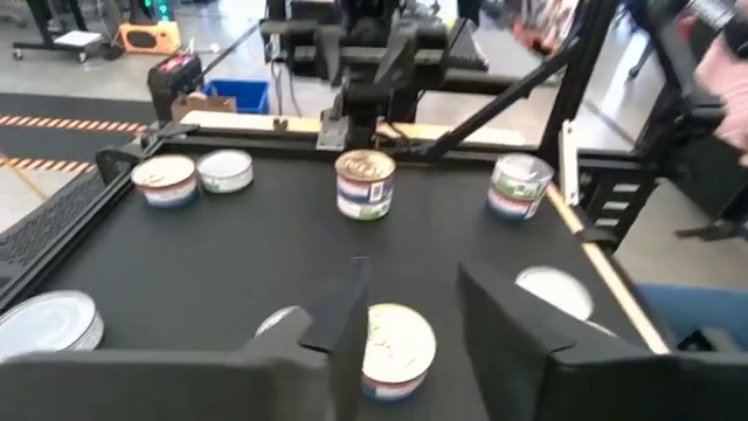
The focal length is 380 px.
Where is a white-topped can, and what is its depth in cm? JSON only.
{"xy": [224, 165], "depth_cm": 61.2}
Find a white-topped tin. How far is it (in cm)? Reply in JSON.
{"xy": [546, 281], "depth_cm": 44.9}
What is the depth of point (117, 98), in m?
2.908
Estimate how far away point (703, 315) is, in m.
0.656
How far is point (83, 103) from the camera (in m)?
2.806
